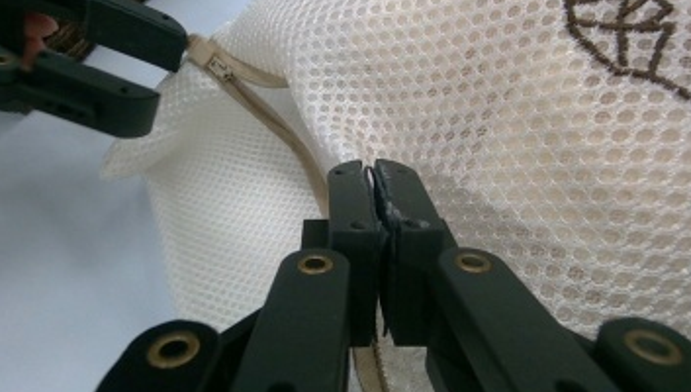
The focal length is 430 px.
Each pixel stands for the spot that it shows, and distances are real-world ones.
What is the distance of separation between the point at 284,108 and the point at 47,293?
176 mm

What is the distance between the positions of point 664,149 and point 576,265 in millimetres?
42

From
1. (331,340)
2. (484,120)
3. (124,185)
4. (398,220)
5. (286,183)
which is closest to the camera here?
(331,340)

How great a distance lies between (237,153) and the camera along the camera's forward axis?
0.202 m

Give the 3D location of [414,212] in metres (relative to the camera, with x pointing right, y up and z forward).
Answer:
(0.014, -0.003, 0.085)

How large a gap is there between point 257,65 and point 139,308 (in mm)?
135

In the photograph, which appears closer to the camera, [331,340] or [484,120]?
[331,340]

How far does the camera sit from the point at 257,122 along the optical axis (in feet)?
0.629

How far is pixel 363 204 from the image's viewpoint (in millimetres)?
89

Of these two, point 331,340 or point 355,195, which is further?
point 355,195

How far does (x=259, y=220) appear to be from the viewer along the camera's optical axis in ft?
0.651

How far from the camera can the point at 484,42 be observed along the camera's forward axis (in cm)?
12.5

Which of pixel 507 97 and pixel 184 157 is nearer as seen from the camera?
pixel 507 97

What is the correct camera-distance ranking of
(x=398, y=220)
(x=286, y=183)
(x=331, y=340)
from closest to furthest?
(x=331, y=340) → (x=398, y=220) → (x=286, y=183)

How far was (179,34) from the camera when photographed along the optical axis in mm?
183

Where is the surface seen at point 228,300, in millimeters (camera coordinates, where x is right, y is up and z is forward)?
(-53, -47, 193)

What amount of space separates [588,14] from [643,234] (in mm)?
60

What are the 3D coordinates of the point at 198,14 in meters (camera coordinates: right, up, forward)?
(-0.106, 0.130, 0.301)

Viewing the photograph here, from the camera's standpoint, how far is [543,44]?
0.392 ft

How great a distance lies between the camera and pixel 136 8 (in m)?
0.182

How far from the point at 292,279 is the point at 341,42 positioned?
0.091 metres

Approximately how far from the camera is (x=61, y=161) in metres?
0.278

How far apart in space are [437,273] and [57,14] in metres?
0.194
